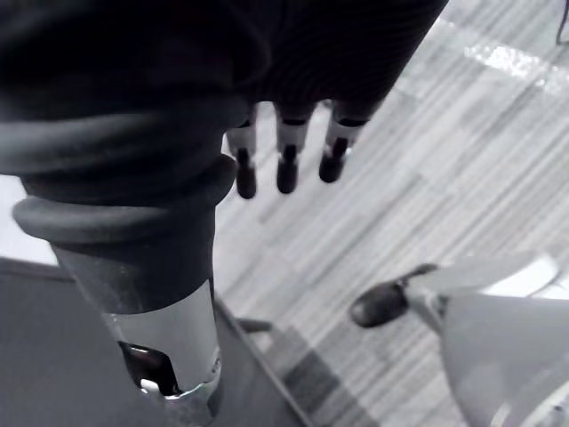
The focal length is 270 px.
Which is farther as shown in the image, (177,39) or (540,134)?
(540,134)

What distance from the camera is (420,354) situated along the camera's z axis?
508mm

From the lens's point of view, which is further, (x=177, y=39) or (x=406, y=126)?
(x=406, y=126)

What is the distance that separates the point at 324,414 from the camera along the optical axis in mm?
545

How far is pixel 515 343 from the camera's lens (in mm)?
126

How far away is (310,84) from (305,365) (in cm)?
61.2

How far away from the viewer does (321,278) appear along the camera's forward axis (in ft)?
2.019

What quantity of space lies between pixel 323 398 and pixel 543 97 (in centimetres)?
74.8

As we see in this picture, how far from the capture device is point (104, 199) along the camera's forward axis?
0.171 ft

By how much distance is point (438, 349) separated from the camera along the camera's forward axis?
498mm

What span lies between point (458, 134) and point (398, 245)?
0.880ft

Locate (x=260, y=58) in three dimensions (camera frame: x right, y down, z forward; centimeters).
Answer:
(-0.3, -3.3, 5.5)

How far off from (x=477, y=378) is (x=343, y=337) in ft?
1.528

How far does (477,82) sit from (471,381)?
26.82 inches

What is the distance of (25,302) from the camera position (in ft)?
0.643

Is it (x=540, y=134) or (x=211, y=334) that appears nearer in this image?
(x=211, y=334)

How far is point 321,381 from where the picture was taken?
56.2 cm

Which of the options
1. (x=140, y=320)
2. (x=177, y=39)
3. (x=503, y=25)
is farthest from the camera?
(x=503, y=25)

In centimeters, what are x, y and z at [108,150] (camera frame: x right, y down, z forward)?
(-2.9, -1.2, 4.6)

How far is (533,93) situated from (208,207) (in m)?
0.757

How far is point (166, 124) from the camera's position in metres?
0.048

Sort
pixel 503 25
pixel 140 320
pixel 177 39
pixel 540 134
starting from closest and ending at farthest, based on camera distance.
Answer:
pixel 177 39 → pixel 140 320 → pixel 540 134 → pixel 503 25

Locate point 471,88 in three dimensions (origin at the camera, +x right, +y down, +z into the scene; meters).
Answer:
(0.423, -0.293, 0.586)
